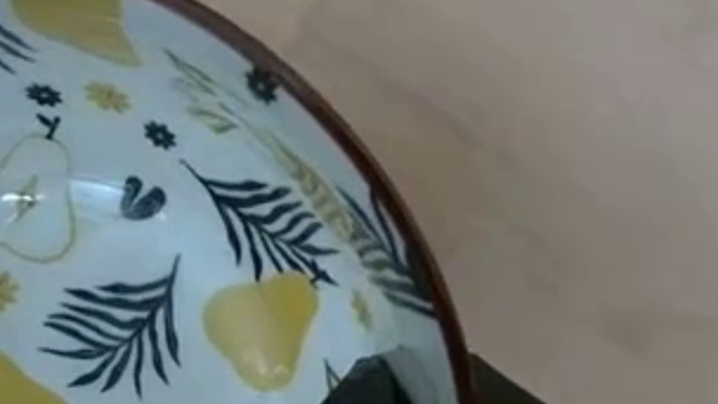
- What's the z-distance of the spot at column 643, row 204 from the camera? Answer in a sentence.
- From where the picture was taken, the spot at column 643, row 204 is about 5.6 in away.
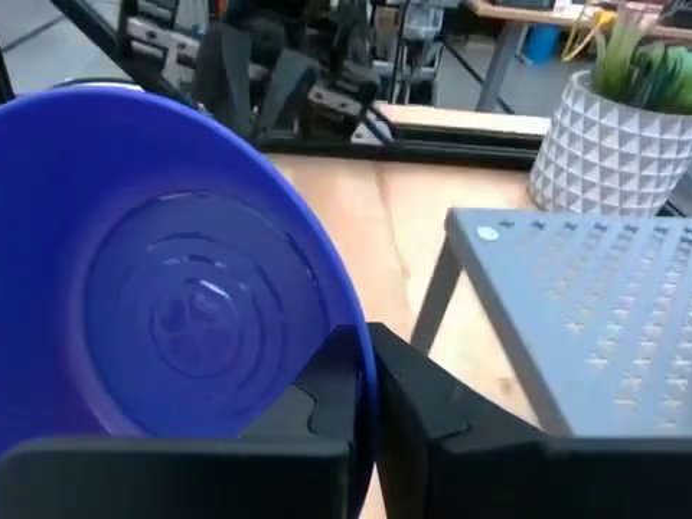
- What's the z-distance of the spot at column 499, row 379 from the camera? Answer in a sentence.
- From where the picture was taken, the spot at column 499, row 379 is about 13.0 in away.
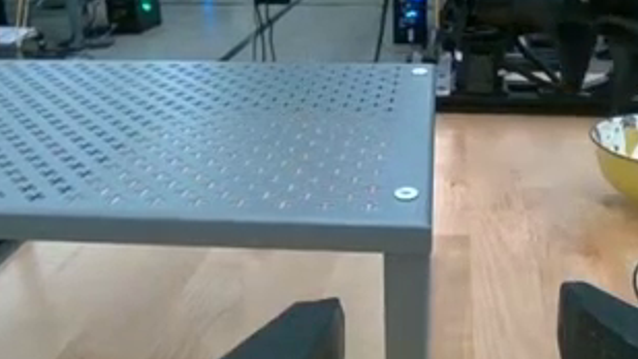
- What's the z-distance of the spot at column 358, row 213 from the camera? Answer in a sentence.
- From where the picture was taken, the spot at column 358, row 213 is about 9.7 in away.
